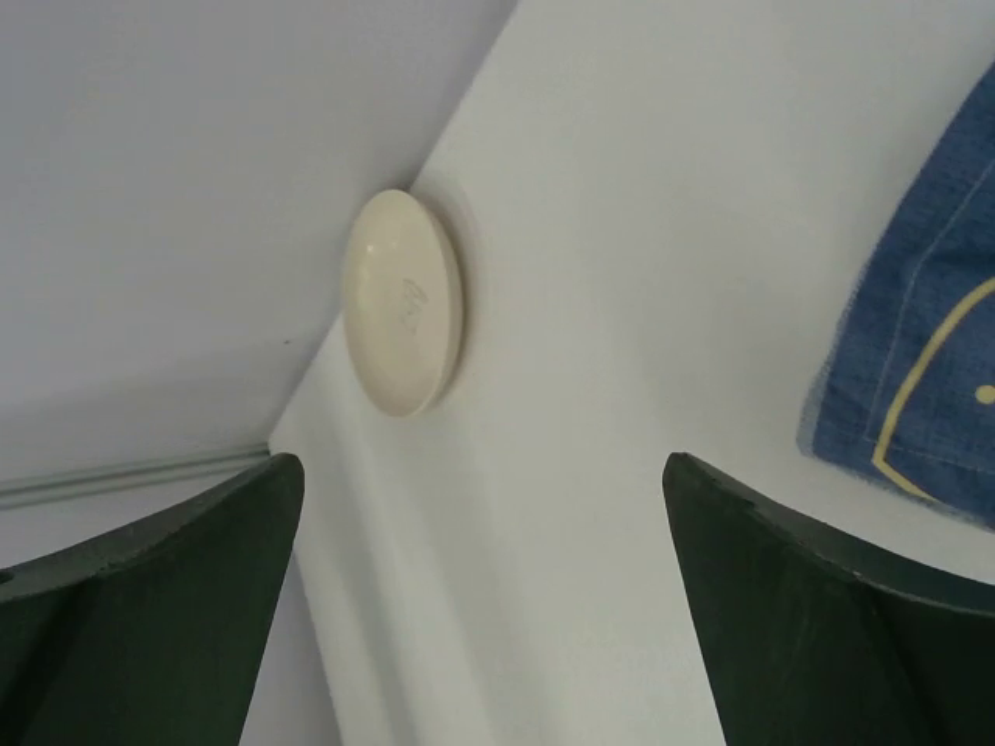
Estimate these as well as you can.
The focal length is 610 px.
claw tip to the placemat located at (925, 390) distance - 7.3 in
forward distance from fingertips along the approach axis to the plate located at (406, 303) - 13.3 in
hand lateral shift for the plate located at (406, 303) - left 3.1 in
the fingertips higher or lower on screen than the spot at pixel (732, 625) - higher
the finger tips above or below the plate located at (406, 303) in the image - below
